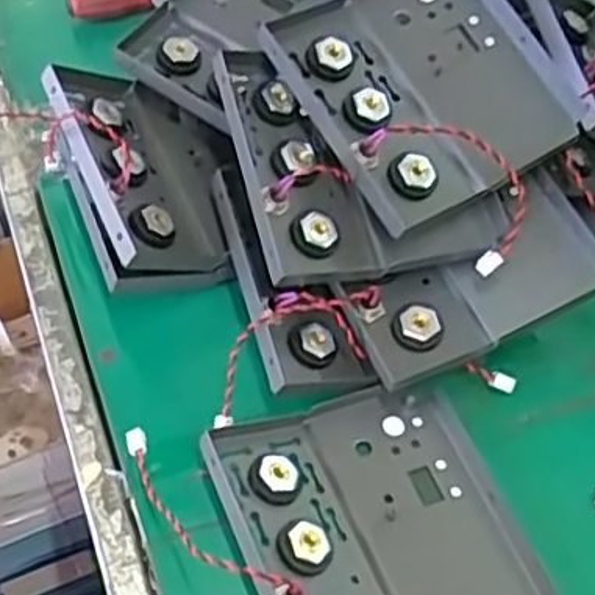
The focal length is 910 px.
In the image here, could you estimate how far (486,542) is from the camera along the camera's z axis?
1.688 ft

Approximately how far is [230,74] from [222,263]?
0.118 m

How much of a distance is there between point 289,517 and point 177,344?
0.145m

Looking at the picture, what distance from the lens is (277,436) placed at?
53.5 centimetres

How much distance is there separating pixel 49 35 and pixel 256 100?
0.267 meters

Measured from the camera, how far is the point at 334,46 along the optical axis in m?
0.575

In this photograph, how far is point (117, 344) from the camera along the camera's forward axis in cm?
58.5

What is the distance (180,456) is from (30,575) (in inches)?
23.38

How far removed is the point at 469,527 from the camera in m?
0.520

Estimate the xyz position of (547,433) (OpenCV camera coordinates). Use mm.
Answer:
(148, 81, 558)

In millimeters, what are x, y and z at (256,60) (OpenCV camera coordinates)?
(-26, -151, 585)

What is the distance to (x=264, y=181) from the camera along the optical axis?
56.4 centimetres

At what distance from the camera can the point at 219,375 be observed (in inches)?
22.33

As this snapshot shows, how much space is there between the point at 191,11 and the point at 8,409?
60.7 cm

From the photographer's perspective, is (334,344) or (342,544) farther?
(334,344)

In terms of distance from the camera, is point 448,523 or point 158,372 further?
point 158,372

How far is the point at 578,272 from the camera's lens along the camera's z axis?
1.843 feet

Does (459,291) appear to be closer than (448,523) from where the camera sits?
No

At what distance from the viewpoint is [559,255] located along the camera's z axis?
1.863ft

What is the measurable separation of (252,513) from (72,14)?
0.452 meters

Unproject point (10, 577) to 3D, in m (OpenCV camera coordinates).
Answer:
(-0.326, 0.317, 1.009)
